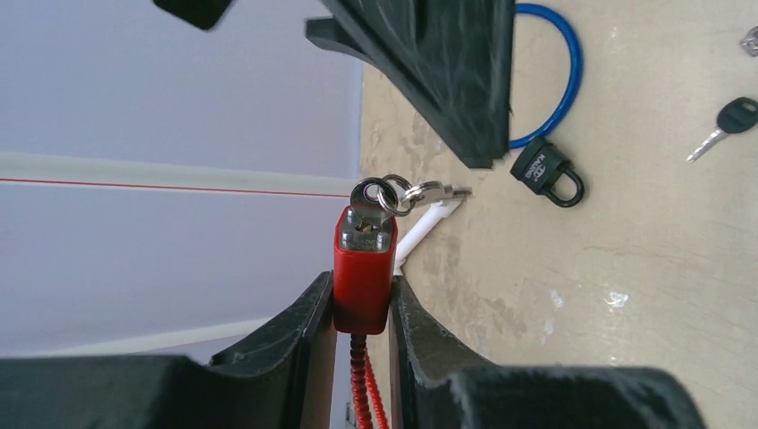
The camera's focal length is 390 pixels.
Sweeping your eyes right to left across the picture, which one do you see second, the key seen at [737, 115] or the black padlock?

the black padlock

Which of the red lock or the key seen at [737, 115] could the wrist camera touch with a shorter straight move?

the red lock

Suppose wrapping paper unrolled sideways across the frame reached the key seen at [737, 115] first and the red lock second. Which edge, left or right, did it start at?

right

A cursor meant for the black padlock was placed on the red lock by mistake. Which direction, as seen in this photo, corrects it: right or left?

right

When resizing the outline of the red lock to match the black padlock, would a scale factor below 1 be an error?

yes

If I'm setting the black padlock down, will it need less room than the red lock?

no

